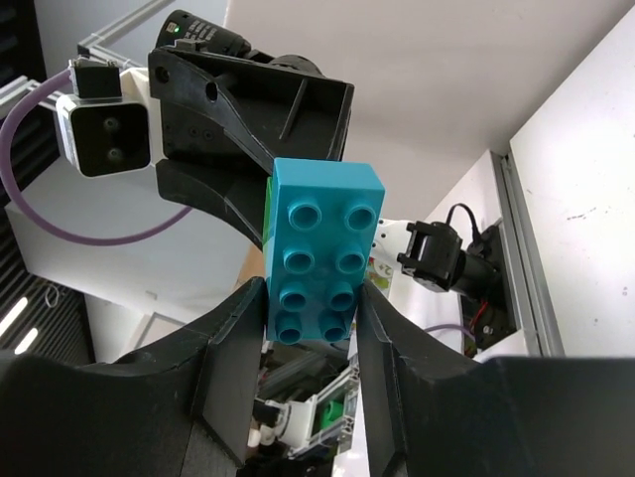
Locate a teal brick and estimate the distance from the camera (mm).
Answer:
(322, 253), 119 mm

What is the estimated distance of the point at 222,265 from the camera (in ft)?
10.585

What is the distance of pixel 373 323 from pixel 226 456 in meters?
0.046

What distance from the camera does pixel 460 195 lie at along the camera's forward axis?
785 mm

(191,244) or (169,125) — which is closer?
(169,125)

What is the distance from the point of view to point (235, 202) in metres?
0.190

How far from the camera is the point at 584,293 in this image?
42.3 cm

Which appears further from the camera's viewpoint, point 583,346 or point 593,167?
point 593,167

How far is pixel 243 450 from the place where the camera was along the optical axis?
0.107m

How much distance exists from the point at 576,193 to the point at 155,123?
501 mm

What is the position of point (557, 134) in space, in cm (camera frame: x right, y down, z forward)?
(34.9, -15.3, 58.3)

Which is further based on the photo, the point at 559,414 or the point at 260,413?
the point at 260,413

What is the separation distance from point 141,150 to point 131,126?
0.015 meters

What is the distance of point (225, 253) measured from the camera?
3162 millimetres

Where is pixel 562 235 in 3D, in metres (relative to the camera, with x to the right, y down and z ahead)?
(0.300, -0.001, 0.491)

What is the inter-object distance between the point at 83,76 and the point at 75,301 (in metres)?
4.271

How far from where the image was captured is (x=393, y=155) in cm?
80.2

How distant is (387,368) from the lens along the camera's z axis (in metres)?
0.071
